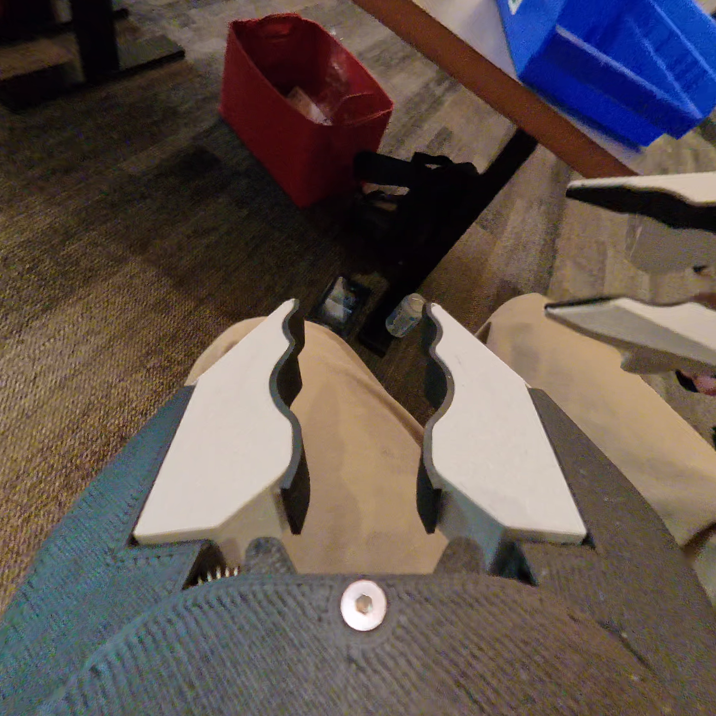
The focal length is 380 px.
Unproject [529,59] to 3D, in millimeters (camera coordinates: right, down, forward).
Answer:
(170, -294, 358)

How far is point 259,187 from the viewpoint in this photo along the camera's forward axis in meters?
1.094

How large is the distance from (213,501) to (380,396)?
19.3 centimetres

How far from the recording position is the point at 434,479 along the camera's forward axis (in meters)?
0.072

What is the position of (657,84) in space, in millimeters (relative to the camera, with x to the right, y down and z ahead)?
(362, -330, 435)

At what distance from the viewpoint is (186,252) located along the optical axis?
0.923 metres

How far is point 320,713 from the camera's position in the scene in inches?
1.69

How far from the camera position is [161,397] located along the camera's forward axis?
2.514 feet

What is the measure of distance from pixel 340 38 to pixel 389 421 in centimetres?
204.0

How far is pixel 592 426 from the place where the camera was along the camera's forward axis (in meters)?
0.308

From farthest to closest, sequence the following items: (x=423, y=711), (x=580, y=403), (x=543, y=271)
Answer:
(x=543, y=271) → (x=580, y=403) → (x=423, y=711)

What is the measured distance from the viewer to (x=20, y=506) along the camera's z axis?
623 mm

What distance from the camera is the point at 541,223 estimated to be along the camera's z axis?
1.595 meters

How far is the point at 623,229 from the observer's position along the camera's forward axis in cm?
187.6

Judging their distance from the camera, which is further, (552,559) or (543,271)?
(543,271)

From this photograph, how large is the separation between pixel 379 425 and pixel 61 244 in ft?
2.972

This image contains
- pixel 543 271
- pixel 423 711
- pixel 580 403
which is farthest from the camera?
pixel 543 271

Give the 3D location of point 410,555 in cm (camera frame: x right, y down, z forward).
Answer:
(2.8, 9.9, 19.5)

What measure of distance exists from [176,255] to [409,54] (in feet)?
5.669

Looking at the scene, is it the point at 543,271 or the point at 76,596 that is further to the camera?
the point at 543,271

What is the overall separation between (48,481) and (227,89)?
104.7 centimetres

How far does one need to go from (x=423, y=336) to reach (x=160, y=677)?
10.8 cm
